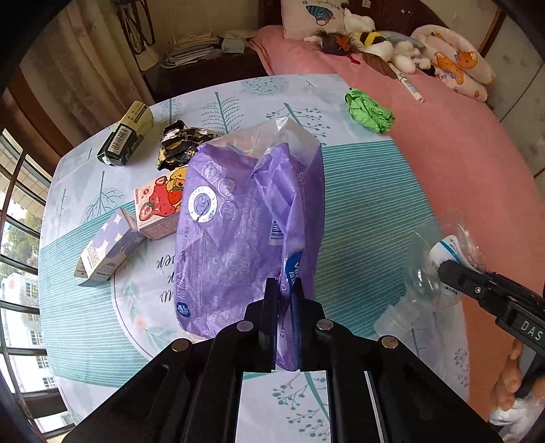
1. Which is at less depth: the crumpled green paper at (370, 111) or point (253, 236)?
Closer: point (253, 236)
2. Point (345, 322) or the teal-patterned tablecloth at (375, 191): which one is nearer the camera?
point (345, 322)
3. So how far away from us is the strawberry carton at (158, 208) in this picture, in cm?
I'd estimate 17.0cm.
4. Which is closer to the camera if you compare the purple-white carton at (106, 249) and the dark green box at (126, 136)?
the purple-white carton
5. The purple-white carton at (106, 249) is how far from the dark green box at (126, 136), in cm?
Just about 15.5cm.
6. How far from the camera would you say the black-and-gold wrapper at (184, 143) is, in cm?
Around 18.7cm.
7. Report the depth value at point (352, 113). Answer in cm.
I'd estimate 25.5cm.
